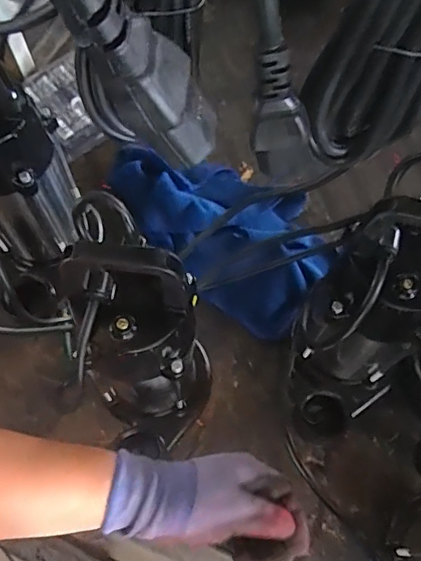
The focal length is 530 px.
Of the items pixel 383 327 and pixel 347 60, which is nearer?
pixel 347 60

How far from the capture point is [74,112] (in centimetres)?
74.0

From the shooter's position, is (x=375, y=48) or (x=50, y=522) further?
(x=50, y=522)

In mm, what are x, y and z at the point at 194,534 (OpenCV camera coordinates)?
(-12, 187, 377)

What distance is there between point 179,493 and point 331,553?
242mm

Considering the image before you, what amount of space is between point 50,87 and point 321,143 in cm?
57.3

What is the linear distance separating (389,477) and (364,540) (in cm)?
7.0

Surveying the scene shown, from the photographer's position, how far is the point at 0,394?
602 mm

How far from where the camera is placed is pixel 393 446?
0.583 m

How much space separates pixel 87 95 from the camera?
0.284 metres

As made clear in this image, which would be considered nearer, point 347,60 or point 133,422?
point 347,60

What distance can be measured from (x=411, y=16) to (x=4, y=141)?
320 millimetres

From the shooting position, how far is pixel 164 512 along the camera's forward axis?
1.237ft

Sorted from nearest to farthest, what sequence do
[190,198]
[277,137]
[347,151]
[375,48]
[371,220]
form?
[277,137], [375,48], [347,151], [371,220], [190,198]

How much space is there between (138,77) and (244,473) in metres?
0.351

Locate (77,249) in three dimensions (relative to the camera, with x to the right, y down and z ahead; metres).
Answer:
(-0.083, -0.019, 0.326)

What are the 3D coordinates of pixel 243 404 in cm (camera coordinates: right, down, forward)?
(3.9, 14.7, 61.1)

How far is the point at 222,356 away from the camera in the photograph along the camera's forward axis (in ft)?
2.047

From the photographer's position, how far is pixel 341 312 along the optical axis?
0.415 m

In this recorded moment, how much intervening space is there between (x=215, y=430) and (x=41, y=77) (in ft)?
1.806

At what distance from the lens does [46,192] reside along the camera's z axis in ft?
1.669

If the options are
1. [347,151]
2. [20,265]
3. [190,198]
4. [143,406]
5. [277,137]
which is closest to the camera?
[277,137]

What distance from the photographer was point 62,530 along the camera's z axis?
15.24 inches
